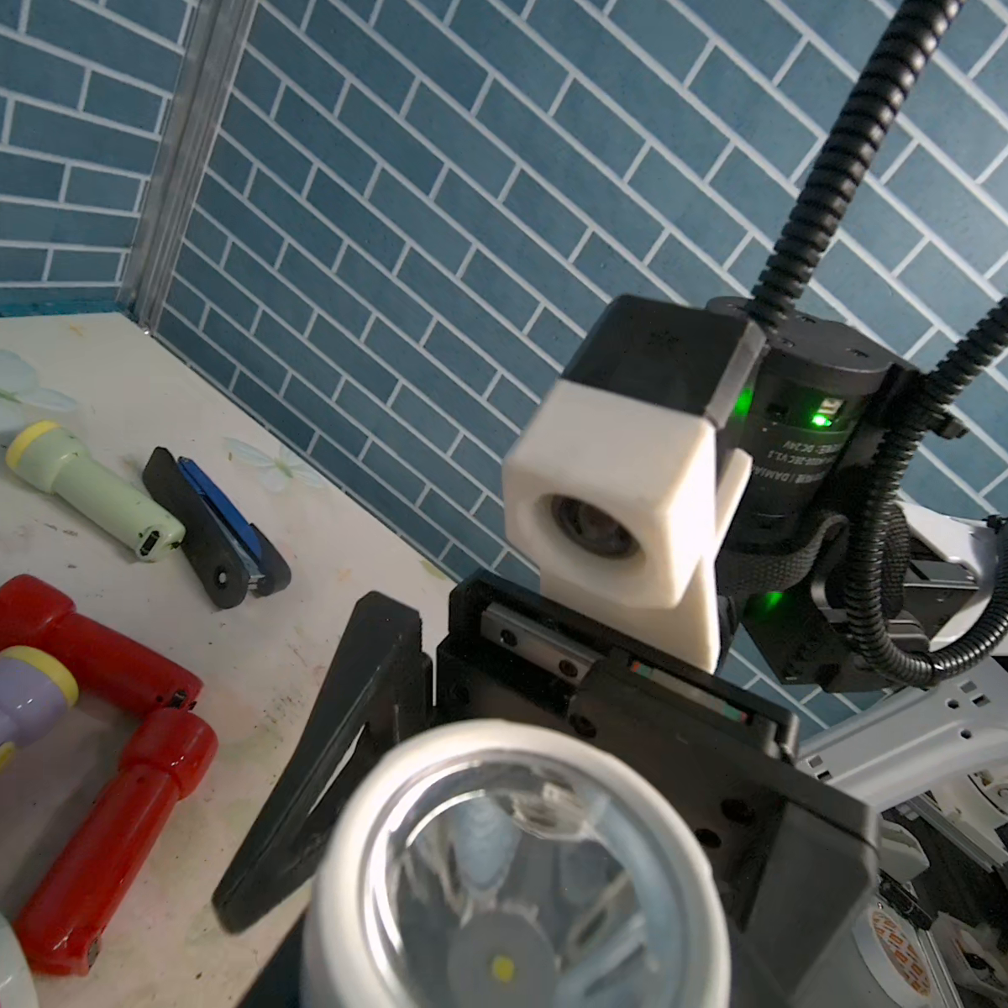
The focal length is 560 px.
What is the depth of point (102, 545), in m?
0.43
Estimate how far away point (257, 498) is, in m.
0.57
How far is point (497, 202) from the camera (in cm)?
57.5
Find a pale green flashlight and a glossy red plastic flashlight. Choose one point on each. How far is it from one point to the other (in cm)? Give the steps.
Pale green flashlight: at (48, 456), depth ≈ 41.4 cm
Glossy red plastic flashlight: at (170, 750), depth ≈ 31.6 cm
Gap across the image ≈ 22.5 cm
Depth gap = 41.4 − 31.6 = 9.8 cm
Distance = √(gap across the image² + depth gap²) = √(22.5² + 9.8²) = 24.5 cm
